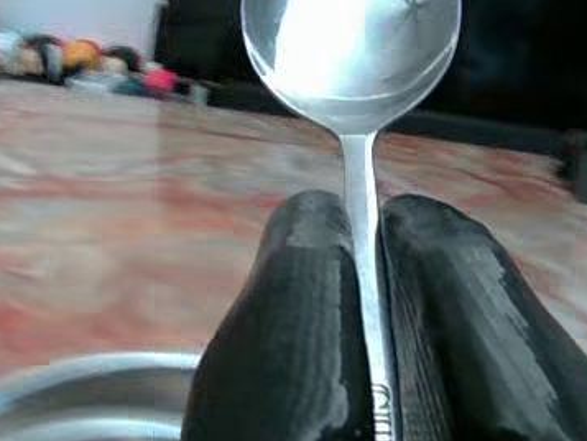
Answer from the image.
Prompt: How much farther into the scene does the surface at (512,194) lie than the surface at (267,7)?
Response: 56.3 cm.

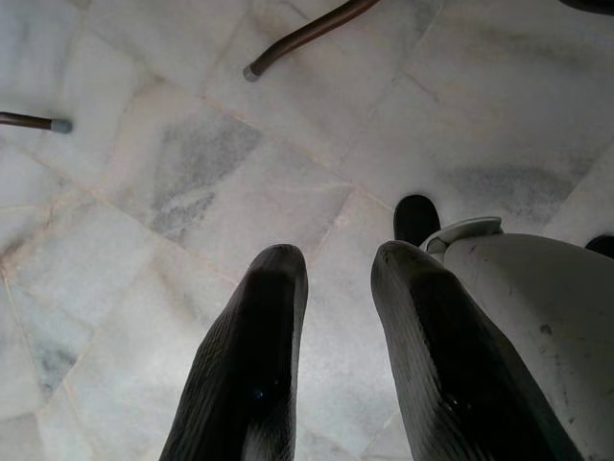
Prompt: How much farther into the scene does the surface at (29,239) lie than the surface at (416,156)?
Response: 14.8 cm.

